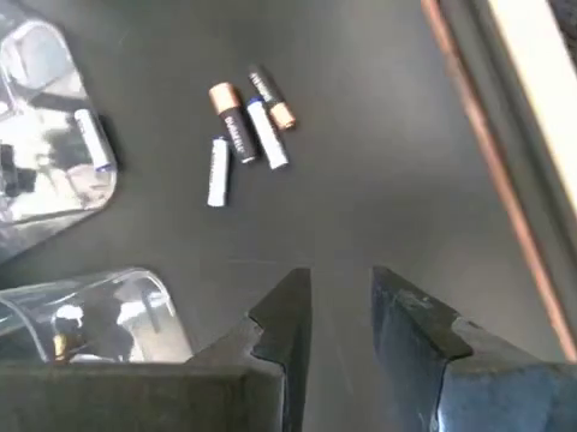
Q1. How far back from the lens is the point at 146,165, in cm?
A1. 27.3 cm.

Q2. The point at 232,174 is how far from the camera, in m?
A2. 0.253 m.

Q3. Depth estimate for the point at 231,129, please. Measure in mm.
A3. 240 mm.

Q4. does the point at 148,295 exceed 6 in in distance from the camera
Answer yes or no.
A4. Yes.

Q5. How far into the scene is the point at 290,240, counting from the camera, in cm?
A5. 24.5 cm.

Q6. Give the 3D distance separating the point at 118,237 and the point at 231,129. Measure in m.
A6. 0.121 m.

